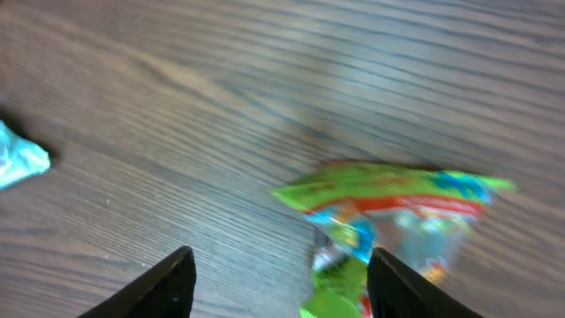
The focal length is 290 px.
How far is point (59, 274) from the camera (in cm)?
24.8
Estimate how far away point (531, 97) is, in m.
0.171
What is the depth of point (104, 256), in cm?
23.7
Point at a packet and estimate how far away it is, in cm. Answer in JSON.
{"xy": [395, 208], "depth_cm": 17.5}
